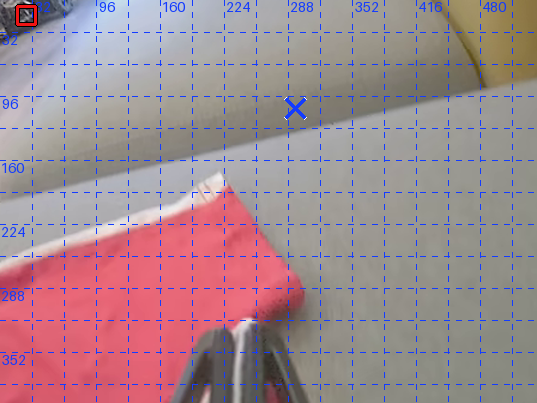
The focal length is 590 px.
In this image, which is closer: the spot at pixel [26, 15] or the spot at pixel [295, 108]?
the spot at pixel [295, 108]

